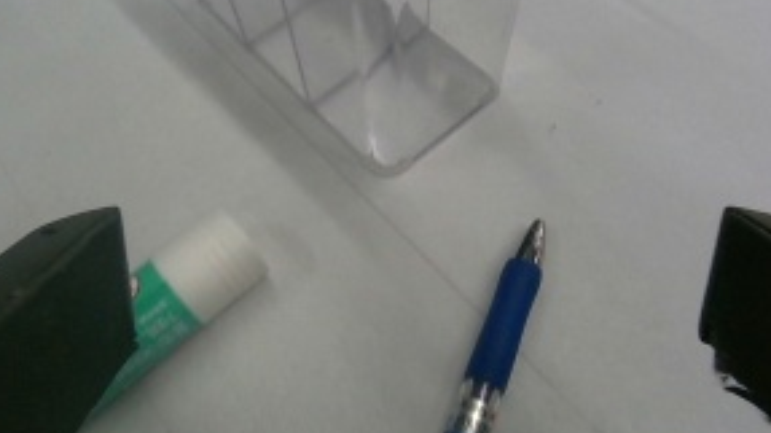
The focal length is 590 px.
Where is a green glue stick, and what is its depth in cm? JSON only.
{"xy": [202, 272], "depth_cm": 16.7}
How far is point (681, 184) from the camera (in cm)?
19.4
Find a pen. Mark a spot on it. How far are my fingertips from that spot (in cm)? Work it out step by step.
Where the fingertips would meet: pixel (407, 227), depth ≈ 11.2 cm
Pen: pixel (498, 340), depth ≈ 16.4 cm
Forward = object depth − fingertip depth = 16.4 − 11.2 = 5.2 cm
Right of the fingertips ≈ 3.0 cm
Down from the fingertips ≈ 3.5 cm
Total distance = √(forward² + right² + down²) = √(5.2² + 3.0² + 3.5²) = 6.9 cm
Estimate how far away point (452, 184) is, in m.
0.200
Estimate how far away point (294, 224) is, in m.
0.197
